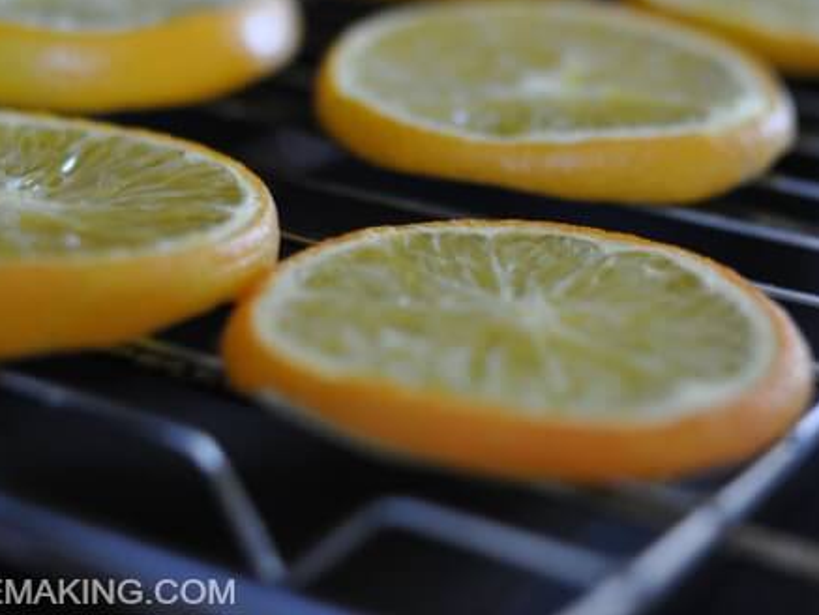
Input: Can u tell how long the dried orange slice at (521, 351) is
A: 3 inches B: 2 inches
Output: A
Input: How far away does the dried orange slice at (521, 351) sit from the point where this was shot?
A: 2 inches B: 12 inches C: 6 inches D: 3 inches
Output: B
